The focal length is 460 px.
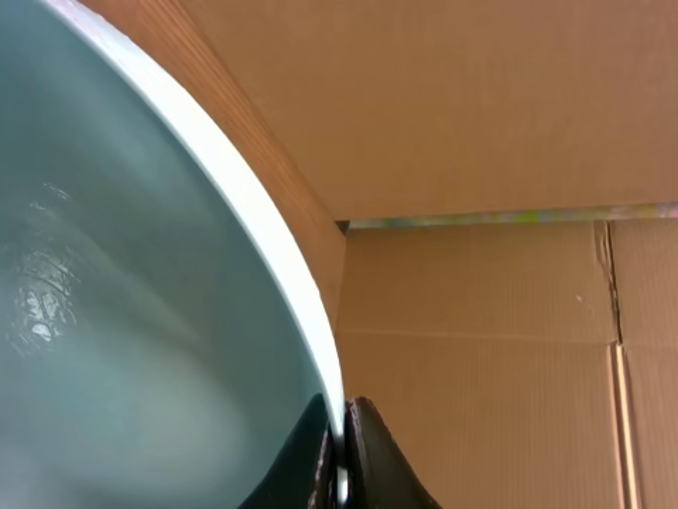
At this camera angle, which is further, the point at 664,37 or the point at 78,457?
the point at 664,37

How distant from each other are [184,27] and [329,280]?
1.485 ft

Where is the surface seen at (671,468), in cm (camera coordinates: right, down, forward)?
(40.6, 26.1, 55.5)

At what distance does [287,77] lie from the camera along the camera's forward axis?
0.552 metres

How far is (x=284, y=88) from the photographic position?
56.8cm

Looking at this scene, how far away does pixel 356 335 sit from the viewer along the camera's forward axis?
78.7cm

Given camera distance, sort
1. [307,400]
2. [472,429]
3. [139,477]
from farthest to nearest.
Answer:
[472,429]
[139,477]
[307,400]

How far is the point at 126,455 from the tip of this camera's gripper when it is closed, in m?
0.089

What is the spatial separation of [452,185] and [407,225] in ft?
0.535

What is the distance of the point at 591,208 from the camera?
686 millimetres

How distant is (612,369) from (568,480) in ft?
0.516

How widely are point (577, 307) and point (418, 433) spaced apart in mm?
297

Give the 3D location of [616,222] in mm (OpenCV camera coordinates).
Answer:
(417, -48, 683)

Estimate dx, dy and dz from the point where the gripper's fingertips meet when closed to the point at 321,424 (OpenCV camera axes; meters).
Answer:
(-0.003, -0.006, -0.017)

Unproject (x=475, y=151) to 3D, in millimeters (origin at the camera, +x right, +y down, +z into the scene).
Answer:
(181, -136, 608)

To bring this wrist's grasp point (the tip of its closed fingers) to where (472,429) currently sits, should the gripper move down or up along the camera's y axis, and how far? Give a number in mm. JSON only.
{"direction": "down", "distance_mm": 217}

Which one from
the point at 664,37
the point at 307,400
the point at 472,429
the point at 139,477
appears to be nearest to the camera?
the point at 307,400

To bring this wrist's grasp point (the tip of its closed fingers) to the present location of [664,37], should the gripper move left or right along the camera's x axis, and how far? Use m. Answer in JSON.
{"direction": "right", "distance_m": 0.312}

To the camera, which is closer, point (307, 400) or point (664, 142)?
point (307, 400)

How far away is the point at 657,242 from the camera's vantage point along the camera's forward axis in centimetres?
65.2

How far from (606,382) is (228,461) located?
634 millimetres

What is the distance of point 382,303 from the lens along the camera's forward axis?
790 millimetres

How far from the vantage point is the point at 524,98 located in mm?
522

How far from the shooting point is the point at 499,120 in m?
0.556

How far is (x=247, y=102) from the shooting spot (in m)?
0.585

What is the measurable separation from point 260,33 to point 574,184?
1.486ft

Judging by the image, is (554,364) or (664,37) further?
(554,364)
